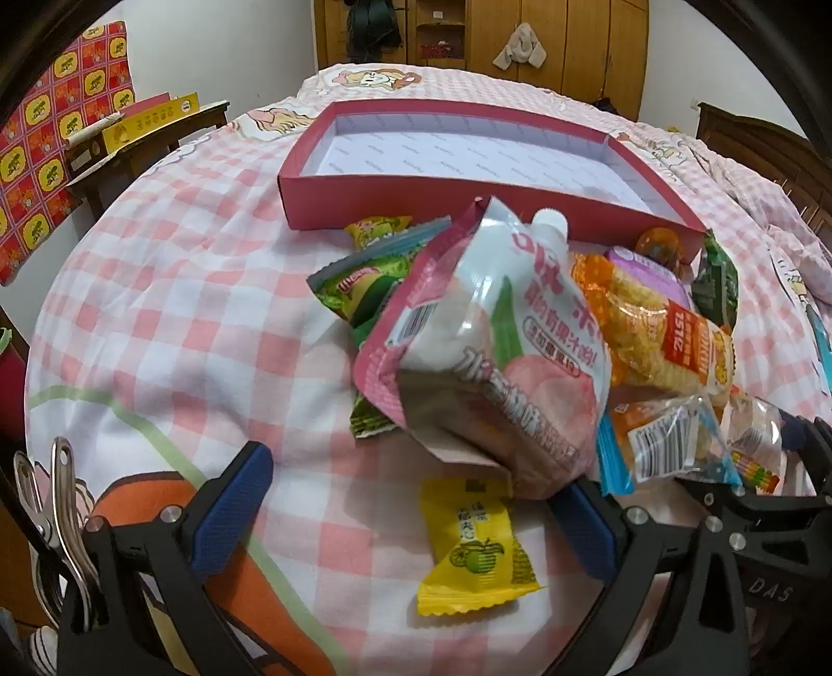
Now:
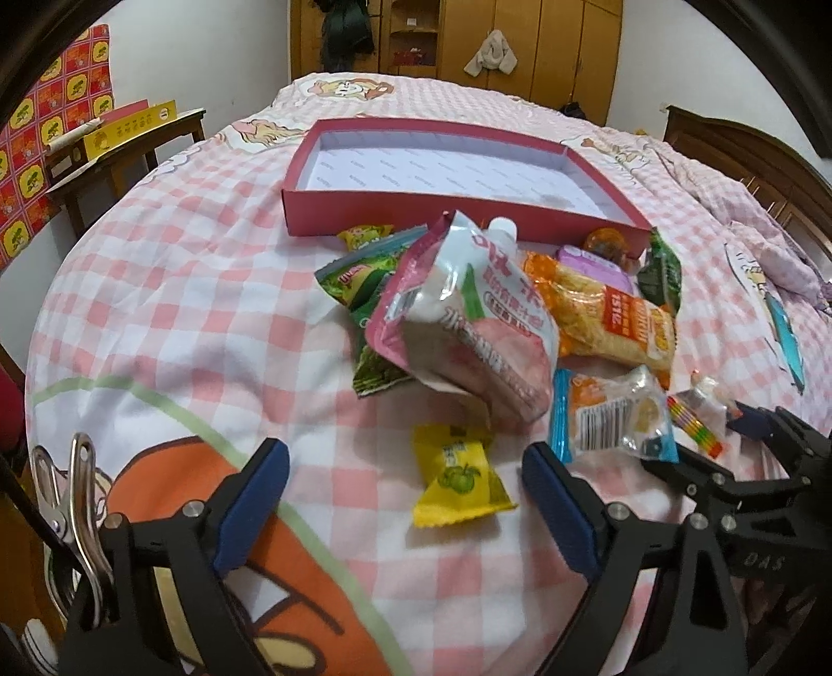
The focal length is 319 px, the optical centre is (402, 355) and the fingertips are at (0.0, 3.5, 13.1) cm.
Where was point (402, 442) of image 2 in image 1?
[407, 500]
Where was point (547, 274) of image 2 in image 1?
[601, 281]
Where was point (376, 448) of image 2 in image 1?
[375, 505]
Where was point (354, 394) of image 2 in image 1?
[351, 435]
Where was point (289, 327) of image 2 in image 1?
[281, 347]
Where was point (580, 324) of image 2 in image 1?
[636, 348]
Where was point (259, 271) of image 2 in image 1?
[251, 273]
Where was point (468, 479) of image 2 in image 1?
[488, 557]
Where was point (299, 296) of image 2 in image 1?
[295, 306]
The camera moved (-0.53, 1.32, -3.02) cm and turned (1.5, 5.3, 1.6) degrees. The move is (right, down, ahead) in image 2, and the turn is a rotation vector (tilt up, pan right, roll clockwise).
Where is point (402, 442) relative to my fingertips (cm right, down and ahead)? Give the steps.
Same point in image 1: (407, 500)
Lens distortion: too large to triangulate
Depth ≈ 12.0 cm
Right of the camera = (x − centre x) × depth ÷ focal length = (402 − 402) × 12.0 ÷ 319 = 0.0 cm
Down from the camera = (y − centre y) × depth ÷ focal length = (442 − 355) × 12.0 ÷ 319 = 3.3 cm
Offset = (right, down, depth) − fingertips = (0.0, 3.3, 12.0) − (0.0, 3.5, 13.1) = (0.0, -0.2, -1.1) cm
Between the fingers? yes
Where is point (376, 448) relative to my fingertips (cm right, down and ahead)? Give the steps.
Same point in image 1: (375, 505)
Lens distortion: too large to triangulate
Depth ≈ 11.8 cm
Right of the camera ≈ -1.0 cm
Down from the camera ≈ 3.6 cm
Offset = (right, down, depth) − fingertips = (-1.0, 3.6, 11.8) − (0.0, 3.5, 13.1) = (-1.0, 0.1, -1.3) cm
Between the fingers? yes
